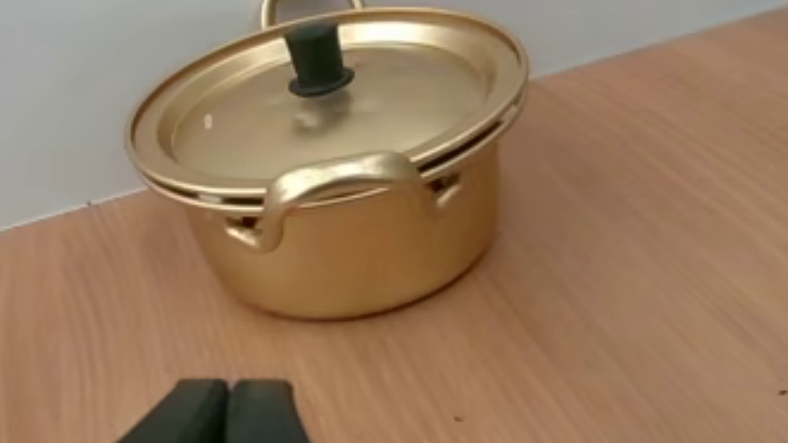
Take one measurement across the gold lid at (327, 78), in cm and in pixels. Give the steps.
True size ≈ 16.8 cm
Opposite edges: (140, 110), (520, 46)
Apparent size = √((520 − 140)² + (110 − 46)²) = 385 px
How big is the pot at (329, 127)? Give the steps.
True size ≈ 16.1 cm
Opposite edges: (212, 263), (491, 25)
Apparent size = √((491 − 212)² + (263 − 25)²) = 367 px
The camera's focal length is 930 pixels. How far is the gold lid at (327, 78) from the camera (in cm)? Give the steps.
Depth = focal length × true size / apparent size = 930 × 16.8 / 385 = 40.6 cm
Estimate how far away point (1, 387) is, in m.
0.378
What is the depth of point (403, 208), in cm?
32.4
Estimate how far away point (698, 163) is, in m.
0.426
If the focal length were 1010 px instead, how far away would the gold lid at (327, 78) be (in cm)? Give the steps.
Depth = focal length × true size / apparent size = 1010 × 16.8 / 385 = 44.1 cm
